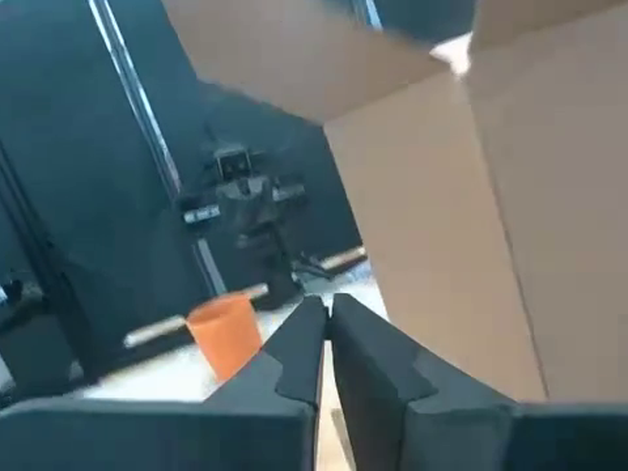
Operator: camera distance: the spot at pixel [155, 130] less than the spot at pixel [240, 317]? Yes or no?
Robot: no
